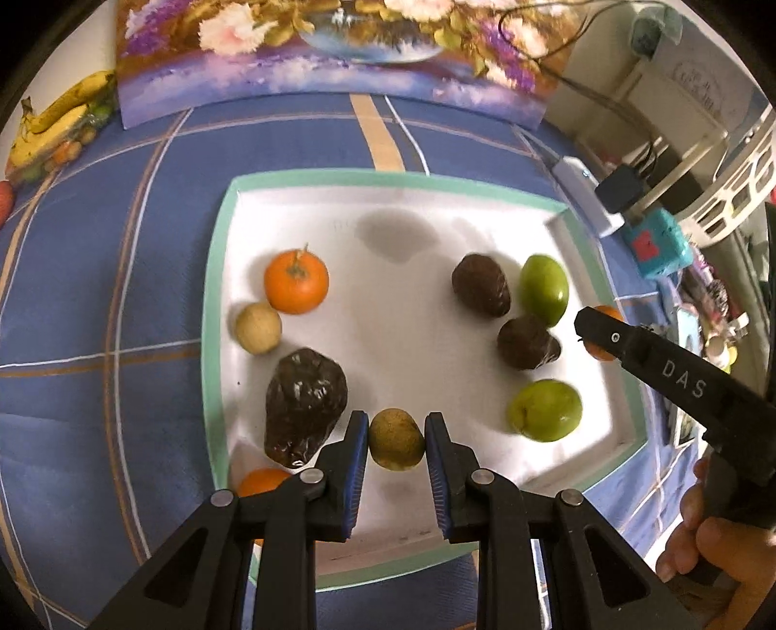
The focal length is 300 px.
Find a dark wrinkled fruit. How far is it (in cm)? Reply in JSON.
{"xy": [308, 385], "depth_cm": 12.1}
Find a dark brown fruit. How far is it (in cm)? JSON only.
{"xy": [526, 346], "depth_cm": 16.3}
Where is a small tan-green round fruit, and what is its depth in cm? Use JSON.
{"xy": [397, 445], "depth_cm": 10.8}
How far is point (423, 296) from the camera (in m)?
0.19
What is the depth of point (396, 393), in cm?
16.2
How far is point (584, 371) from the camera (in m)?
0.20
